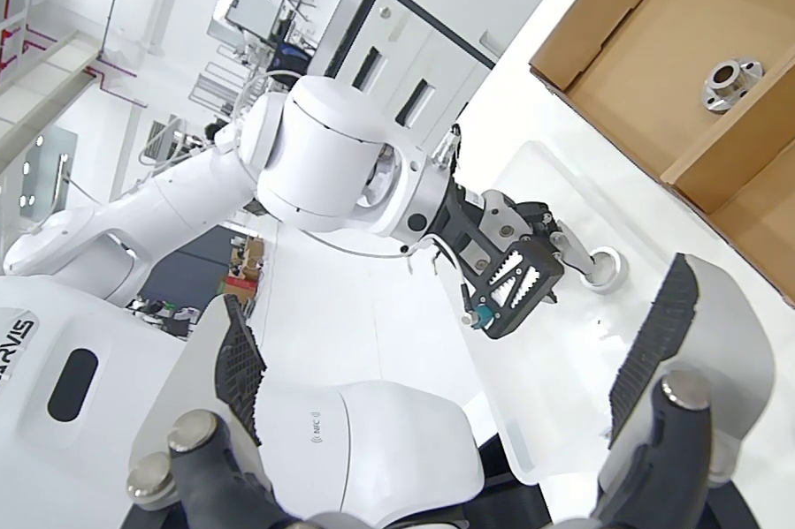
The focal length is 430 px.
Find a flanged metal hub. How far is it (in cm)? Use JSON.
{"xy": [728, 82], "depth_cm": 37.5}
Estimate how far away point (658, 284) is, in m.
0.393
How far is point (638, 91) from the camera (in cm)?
48.6
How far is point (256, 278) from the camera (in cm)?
423.3
